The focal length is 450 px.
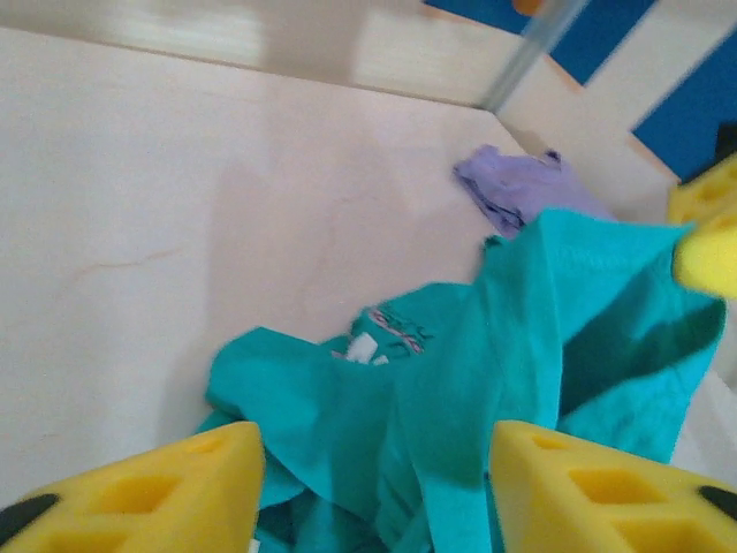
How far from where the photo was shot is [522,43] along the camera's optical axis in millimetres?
791

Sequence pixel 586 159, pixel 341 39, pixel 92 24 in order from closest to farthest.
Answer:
pixel 92 24
pixel 341 39
pixel 586 159

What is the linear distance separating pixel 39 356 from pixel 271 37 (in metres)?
0.46

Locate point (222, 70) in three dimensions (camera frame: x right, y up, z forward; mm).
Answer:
(-174, 244, 535)

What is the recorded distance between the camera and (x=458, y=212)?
57.2 centimetres

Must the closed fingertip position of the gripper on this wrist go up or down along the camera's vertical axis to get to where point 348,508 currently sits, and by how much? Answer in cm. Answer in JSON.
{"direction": "down", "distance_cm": 7.7}

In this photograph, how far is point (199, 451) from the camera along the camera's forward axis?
0.256 feet

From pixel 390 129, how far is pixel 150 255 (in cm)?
39.7

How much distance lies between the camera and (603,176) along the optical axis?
2.455ft

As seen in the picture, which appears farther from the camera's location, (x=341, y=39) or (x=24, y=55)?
(x=341, y=39)

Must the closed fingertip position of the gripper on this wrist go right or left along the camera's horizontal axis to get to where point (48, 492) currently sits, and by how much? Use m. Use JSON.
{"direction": "left", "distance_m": 0.048}

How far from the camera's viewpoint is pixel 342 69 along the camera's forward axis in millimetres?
654

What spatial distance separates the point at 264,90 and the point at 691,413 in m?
0.63

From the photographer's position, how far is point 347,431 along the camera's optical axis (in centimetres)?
22.7

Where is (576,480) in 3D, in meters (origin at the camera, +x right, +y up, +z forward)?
(0.033, -0.032, 0.071)

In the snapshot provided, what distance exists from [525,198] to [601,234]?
47.8 centimetres

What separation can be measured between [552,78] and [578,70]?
0.05 m

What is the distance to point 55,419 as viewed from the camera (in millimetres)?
246

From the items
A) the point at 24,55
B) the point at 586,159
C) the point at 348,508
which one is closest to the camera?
the point at 348,508

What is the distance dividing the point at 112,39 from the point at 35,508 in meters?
0.55

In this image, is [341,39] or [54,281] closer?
[54,281]

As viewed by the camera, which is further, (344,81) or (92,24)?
(344,81)

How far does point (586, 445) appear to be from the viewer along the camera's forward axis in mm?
78

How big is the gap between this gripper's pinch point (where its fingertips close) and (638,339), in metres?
0.11

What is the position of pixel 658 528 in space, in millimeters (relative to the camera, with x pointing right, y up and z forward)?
(38, -33, 59)

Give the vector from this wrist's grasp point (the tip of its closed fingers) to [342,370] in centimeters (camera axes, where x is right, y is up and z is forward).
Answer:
(-1.6, -1.7, 15.6)

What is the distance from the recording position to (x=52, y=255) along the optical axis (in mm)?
303
